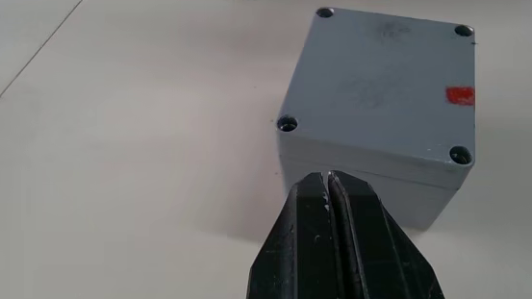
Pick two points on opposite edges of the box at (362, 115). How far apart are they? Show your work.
Real span: about 7.1 cm
Endpoints: (283, 105), (474, 131)
Span in pixels = sqrt((474 - 283)^2 + (131 - 105)^2) = 193 px
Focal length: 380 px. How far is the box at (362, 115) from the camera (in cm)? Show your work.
Distance from the camera = focal length * real span / span in pixels = 380 * 7.1 / 193 = 14.0 cm
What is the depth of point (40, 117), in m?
0.235
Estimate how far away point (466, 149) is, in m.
0.131
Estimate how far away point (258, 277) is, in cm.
6.3
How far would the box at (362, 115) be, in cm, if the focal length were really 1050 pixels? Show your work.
Distance from the camera = focal length * real span / span in pixels = 1050 * 7.1 / 193 = 38.6 cm
